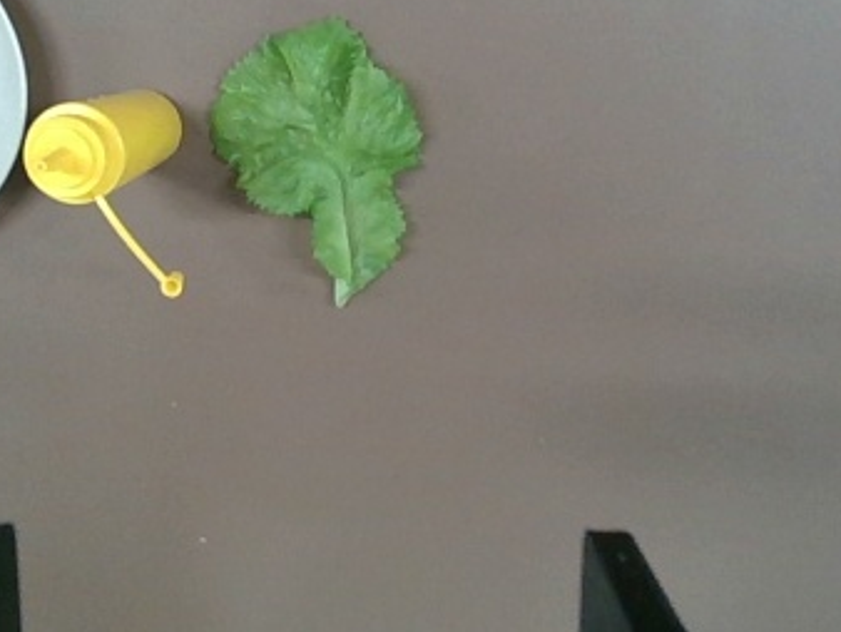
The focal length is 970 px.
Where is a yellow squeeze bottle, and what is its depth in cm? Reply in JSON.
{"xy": [85, 148], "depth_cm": 43.4}
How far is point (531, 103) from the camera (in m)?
0.579
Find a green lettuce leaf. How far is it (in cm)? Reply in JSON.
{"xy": [312, 125], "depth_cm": 56.9}
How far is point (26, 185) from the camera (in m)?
0.594
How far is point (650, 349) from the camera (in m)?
0.605
